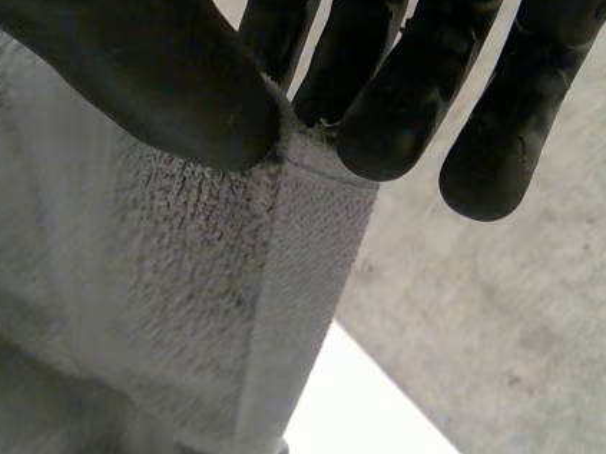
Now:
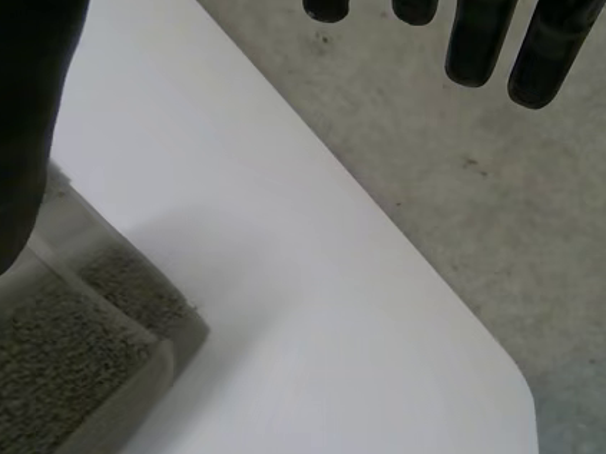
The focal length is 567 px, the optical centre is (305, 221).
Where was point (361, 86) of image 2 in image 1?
[406, 309]
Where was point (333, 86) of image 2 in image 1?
[379, 309]
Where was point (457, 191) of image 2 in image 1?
[506, 407]
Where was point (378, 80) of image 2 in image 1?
[421, 304]
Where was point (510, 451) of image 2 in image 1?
out of view
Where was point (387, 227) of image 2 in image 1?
[440, 445]
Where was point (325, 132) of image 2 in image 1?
[375, 350]
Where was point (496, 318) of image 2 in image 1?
out of view
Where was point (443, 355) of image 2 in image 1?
out of view
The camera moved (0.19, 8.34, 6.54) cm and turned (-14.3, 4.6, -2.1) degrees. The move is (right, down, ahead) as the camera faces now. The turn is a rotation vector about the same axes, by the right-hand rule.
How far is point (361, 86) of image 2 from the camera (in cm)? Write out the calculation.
Same point in image 1: (406, 309)
Lens distortion: small
With the camera's turn undone = (406, 309) rotated by (14.3, -4.6, 2.1) degrees = (358, 169)
Disparity in y = 169 - 86 = 83 px
Pixels from centre = 169 - 221 = -52 px
Depth = (focal length · move down - pixels from centre · move ahead) / disparity = (567 · 8.34 - (-52) · 6.54) / 83 = (4728.78 - (-340.08)) / 83 = 5068.86 / 83 = 61.1 cm
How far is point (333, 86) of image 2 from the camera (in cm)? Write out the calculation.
Same point in image 1: (379, 309)
Lens distortion: small
With the camera's turn undone = (379, 309) rotated by (14.3, -4.6, 2.1) degrees = (332, 168)
Disparity in y = 168 - 86 = 82 px
Pixels from centre = 168 - 221 = -53 px
Depth = (focal length · move down - pixels from centre · move ahead) / disparity = (567 · 8.34 - (-53) · 6.54) / 82 = (4728.78 - (-346.62)) / 82 = 5075.4 / 82 = 61.9 cm
